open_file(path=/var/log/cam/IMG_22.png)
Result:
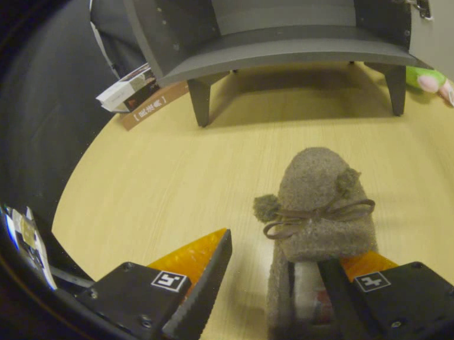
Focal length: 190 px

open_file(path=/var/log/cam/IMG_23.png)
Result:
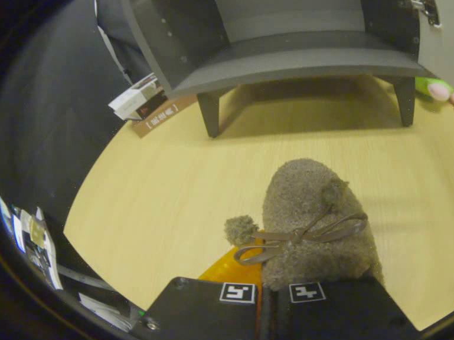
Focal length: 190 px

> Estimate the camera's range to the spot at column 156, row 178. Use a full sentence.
The spot at column 156, row 178 sits 34.7 cm from the camera.
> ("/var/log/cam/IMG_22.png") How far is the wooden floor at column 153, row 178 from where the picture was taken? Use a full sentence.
The wooden floor at column 153, row 178 lies at roughly 30.0 cm from the camera.
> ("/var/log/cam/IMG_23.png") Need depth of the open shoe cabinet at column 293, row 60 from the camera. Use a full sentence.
The distance from the camera to the open shoe cabinet at column 293, row 60 is 19.3 cm.
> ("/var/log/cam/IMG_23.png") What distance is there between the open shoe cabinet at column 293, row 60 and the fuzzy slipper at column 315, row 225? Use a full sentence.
distance from the open shoe cabinet at column 293, row 60 to the fuzzy slipper at column 315, row 225 is roughly 21.5 cm
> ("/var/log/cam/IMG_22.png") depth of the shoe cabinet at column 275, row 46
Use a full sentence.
The photo places the shoe cabinet at column 275, row 46 at a depth of 20.0 cm.
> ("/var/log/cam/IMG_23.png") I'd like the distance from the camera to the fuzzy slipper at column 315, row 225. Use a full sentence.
Looking through the camera, the fuzzy slipper at column 315, row 225 is about 11.1 cm away.
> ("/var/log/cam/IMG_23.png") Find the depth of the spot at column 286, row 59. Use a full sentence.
The spot at column 286, row 59 appears at a camera distance of 20.2 cm.
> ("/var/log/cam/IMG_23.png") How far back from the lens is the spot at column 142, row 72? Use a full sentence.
The spot at column 142, row 72 lies at roughly 73.6 cm from the camera.
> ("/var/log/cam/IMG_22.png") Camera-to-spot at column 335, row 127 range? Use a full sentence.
Relative to the camera, the spot at column 335, row 127 sits at a depth of 24.5 cm.
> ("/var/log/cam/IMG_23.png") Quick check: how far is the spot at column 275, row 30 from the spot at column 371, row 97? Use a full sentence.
Measured point to point, the spot at column 275, row 30 and the spot at column 371, row 97 are 29.5 cm apart.
